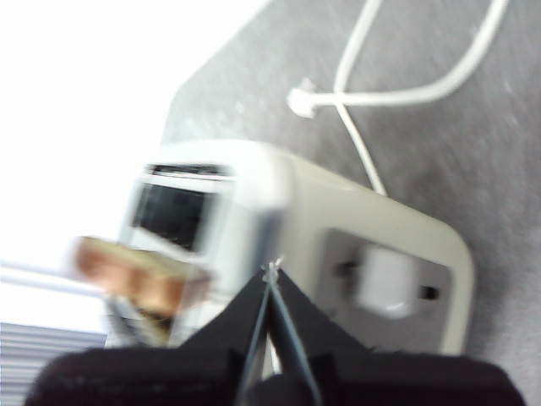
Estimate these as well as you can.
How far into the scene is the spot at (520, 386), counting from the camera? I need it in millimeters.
approximately 224 millimeters
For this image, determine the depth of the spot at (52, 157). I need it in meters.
approximately 0.934 meters
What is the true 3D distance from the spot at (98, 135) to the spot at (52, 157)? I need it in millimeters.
approximately 118 millimeters
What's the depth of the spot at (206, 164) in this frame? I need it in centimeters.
approximately 21.1 centimeters
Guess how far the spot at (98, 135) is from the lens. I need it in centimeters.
approximately 96.0 centimeters
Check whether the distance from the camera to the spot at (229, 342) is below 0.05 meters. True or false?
false
